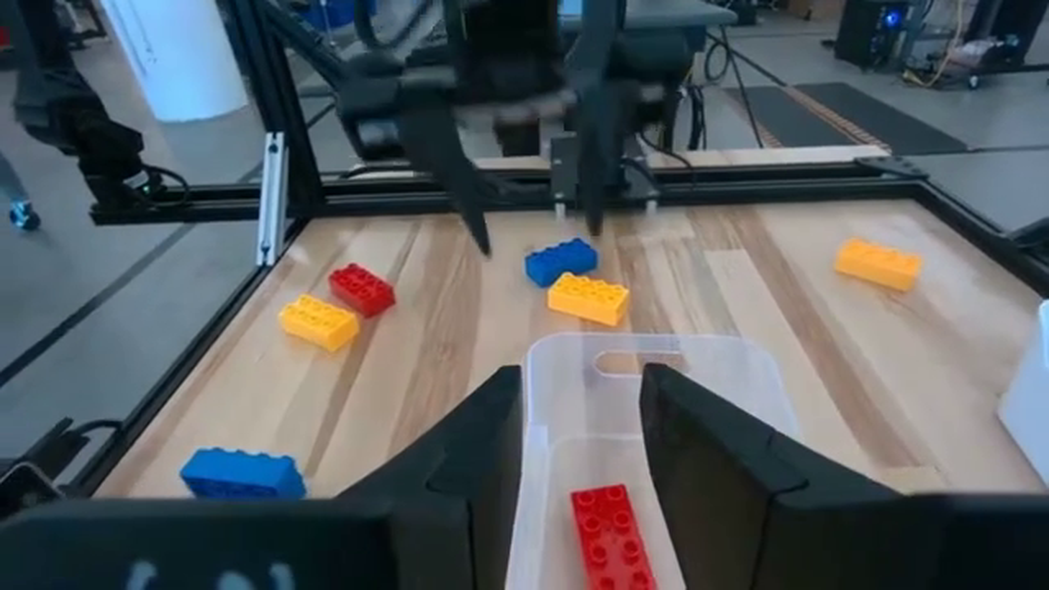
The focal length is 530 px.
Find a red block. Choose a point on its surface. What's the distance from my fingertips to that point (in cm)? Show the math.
Where the fingertips would meet: pixel (584, 385), depth ≈ 10.9 cm
Red block: pixel (607, 523), depth ≈ 28.1 cm
Ahead = object depth - fingertip depth = 28.1 - 10.9 = 17.2 cm
Right of the fingertips ≈ 2.9 cm
Down from the fingertips ≈ 10.3 cm
Total distance = √(ahead² + right² + down²) = √(17.2² + 2.9² + 10.3²) = 20.3 cm
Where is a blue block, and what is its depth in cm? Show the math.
Position in the image: (223, 474)
Edge pixels: (181, 472), (299, 474)
Size in the image = √((299 - 181)² + (474 - 472)²) = 118 px
True size ≈ 6.8 cm
Distance = focal length · true size / size in the image = 530 · 6.8 / 118 = 30.5 cm
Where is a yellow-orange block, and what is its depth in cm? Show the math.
Position in the image: (587, 297)
Edge pixels: (550, 289), (625, 308)
Size in the image = √((625 - 550)² + (308 - 289)²) = 77 px
True size ≈ 6.8 cm
Distance = focal length · true size / size in the image = 530 · 6.8 / 77 = 46.8 cm
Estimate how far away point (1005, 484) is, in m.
0.31
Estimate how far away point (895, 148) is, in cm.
315.3
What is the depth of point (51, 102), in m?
0.56
